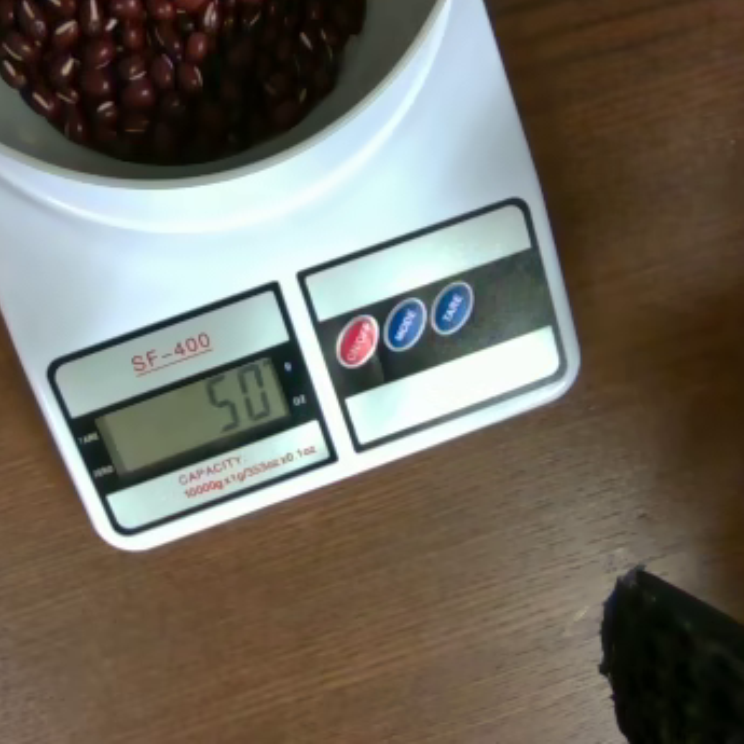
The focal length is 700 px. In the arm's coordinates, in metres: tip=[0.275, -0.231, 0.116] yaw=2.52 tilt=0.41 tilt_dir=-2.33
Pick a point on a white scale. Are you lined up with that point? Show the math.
White scale: at (9, 223)
Spot straight below the gripper: (263, 455)
Gap right in the picture ≈ -0.068 m
Gap up in the picture ≈ 0.064 m
Picture right, in the arm's axes = (cos(yaw), sin(yaw)) = (cos(2.52), sin(2.52)) = (-0.813, 0.582)
Picture up, in the arm's axes = (-sin(yaw), cos(yaw)) = (-0.582, -0.813)
Move = gap right * picture right + gap up * picture up = -0.068 * (-0.813, 0.582) + 0.064 * (-0.582, -0.813) = (0.018, -0.092) m
Goal = tip + move = (0.275, -0.231) + (0.018, -0.092) = (0.293, -0.323) m
Length of the move = sqrt(0.018^2 + (-0.092)^2) = 0.094 m
Lined up (within 0.02 m)? 0.094 >= 0.02, so no
